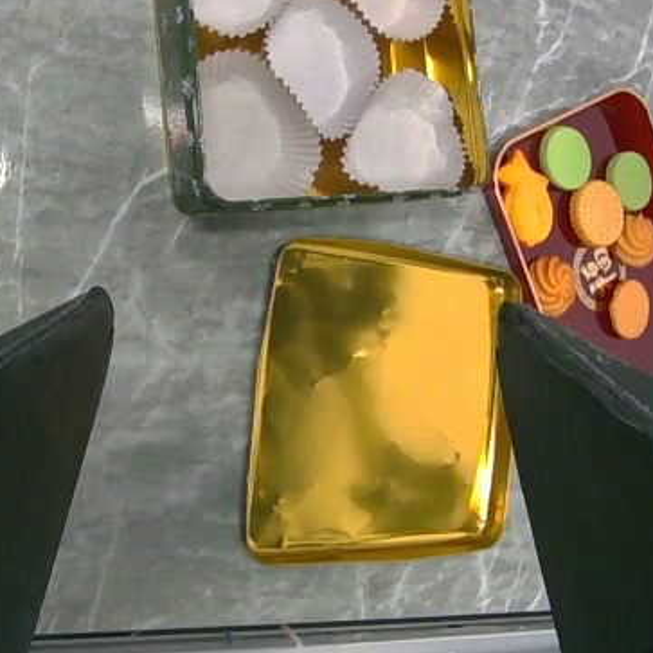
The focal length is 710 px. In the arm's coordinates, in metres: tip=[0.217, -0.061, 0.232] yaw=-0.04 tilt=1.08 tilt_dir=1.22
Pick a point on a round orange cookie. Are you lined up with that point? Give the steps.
Round orange cookie: pixel (598, 211)
Spot straight below the gripper: (92, 309)
Gap right in the image ≈ 0.337 m
Gap up in the image ≈ 0.073 m
Image right, in the arm's axes = (cos(yaw), sin(yaw)) = (cos(-0.04), sin(-0.04)) = (0.999, -0.040)
Image up, in the arm's axes = (-sin(yaw), cos(yaw)) = (0.040, 0.999)
Move = gap right × image right + gap up × image up = 0.337 × (0.999, -0.040) + 0.073 × (0.040, 0.999) = (0.340, 0.059) m
Target = tip + move = (0.217, -0.061) + (0.340, 0.059) = (0.557, -0.002) m
Distance to move = √(0.340² + 0.059²) = 0.345 m
Lined up (within 0.02 m)? 0.345 ≥ 0.02, so no
